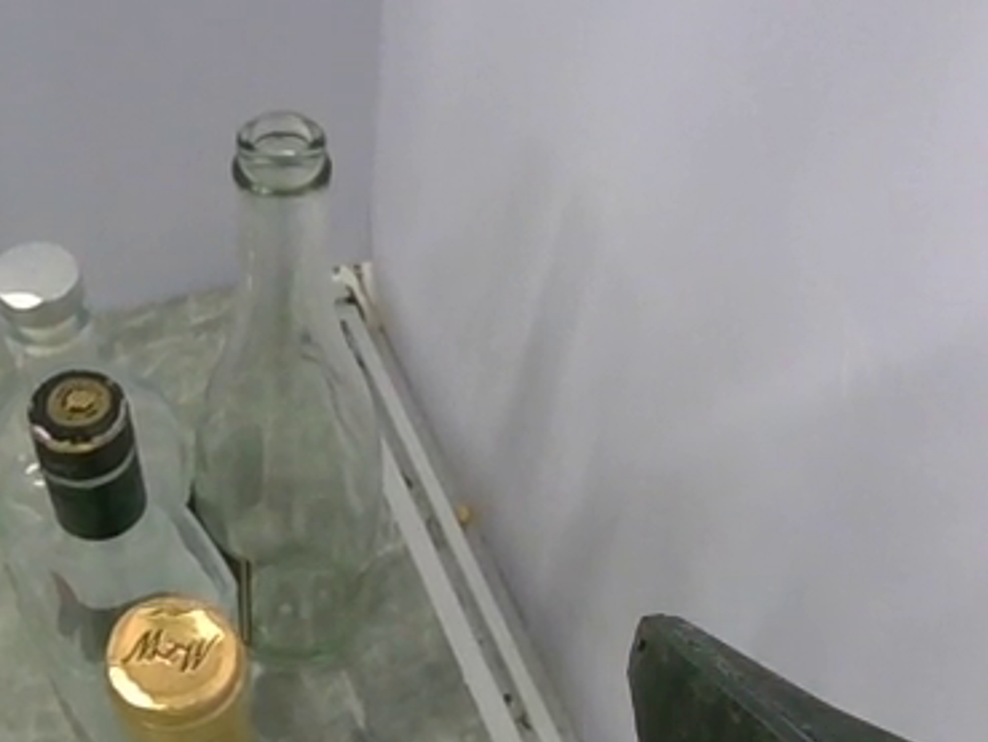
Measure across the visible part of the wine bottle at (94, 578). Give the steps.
Actual size ≈ 6.7 cm
Edge pixels: (25, 613), (200, 526)
Size in pixels = √((200 - 25)² + (613 - 526)²) = 195 px
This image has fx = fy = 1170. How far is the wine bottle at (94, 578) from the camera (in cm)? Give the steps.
Distance = focal length · actual size / size in pixels = 1170 · 6.7 / 195 = 40.2 cm
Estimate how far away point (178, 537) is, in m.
0.391
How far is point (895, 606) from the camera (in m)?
0.348
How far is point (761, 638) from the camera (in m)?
0.423
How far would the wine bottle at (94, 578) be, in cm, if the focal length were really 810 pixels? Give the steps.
Distance = focal length · actual size / size in pixels = 810 · 6.7 / 195 = 27.8 cm
